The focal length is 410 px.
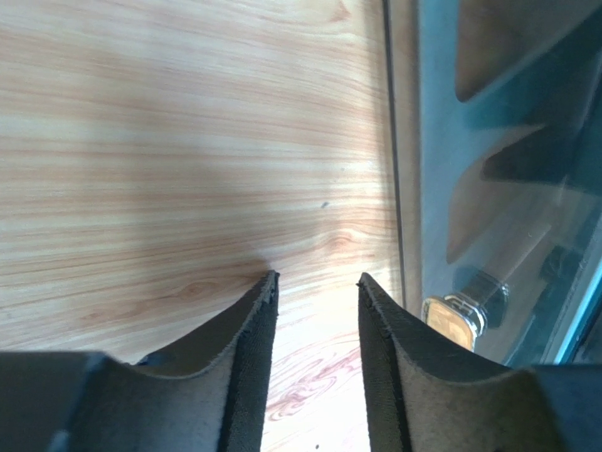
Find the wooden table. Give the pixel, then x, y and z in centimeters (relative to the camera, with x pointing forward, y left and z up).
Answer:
(101,141), at (9.3, 4.5, 1.9)

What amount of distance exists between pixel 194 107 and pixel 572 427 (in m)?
0.099

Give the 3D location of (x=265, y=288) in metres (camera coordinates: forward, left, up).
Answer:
(0.125, 0.011, -0.019)

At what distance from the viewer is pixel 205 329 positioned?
0.093 metres

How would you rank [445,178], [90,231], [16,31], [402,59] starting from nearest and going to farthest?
[16,31] < [90,231] < [402,59] < [445,178]

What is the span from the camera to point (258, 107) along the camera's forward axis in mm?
116

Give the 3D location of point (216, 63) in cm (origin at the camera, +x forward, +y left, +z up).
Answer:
(10.2, 2.1, 4.0)

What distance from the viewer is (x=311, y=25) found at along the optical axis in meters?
0.116

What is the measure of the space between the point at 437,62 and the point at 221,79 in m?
0.094

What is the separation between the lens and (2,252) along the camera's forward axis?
8.9 centimetres

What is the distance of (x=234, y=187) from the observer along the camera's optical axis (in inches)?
4.81

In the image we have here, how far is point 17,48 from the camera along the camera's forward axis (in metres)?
0.077

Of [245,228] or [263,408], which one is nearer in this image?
[263,408]

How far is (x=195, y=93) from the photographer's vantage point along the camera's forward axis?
102 millimetres

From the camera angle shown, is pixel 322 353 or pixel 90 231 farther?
pixel 322 353

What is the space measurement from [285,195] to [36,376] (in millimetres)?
107

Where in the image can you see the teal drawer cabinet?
(515, 141)

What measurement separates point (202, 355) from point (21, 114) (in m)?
0.059

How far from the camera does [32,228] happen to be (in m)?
0.091
